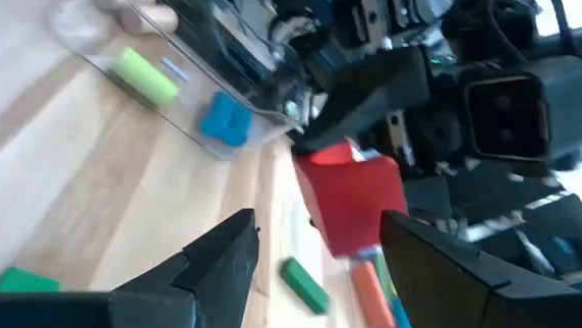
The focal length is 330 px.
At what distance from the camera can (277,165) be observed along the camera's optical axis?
1.600ft

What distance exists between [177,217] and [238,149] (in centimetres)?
14.4

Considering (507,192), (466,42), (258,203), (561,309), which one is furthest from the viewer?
(507,192)

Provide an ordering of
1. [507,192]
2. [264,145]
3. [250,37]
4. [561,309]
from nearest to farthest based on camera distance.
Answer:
1. [561,309]
2. [264,145]
3. [250,37]
4. [507,192]

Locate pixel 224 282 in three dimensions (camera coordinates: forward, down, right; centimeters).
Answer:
(7.6, 2.7, -1.5)

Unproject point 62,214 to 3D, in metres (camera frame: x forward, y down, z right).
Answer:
(0.227, 0.035, -0.158)

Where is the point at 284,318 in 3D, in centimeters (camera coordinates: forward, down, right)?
(34.4, 16.2, -0.7)

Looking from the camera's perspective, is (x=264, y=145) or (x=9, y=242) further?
(x=264, y=145)

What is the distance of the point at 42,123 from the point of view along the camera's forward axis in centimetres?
24.6

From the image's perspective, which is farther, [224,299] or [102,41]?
[102,41]

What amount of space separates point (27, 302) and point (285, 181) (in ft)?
1.468

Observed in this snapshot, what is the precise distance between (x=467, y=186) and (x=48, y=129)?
428.5 centimetres

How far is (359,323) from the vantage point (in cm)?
45.0

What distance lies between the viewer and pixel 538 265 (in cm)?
241.2

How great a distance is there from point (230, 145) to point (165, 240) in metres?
0.157

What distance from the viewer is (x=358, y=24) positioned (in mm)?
209

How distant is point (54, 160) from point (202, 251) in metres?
0.225

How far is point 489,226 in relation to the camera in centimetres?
324.3

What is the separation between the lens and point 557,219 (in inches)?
102.21

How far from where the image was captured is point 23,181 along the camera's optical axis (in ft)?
0.714

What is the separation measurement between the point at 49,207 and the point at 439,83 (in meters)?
0.263

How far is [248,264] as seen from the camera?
95 mm

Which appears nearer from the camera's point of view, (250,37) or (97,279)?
(97,279)
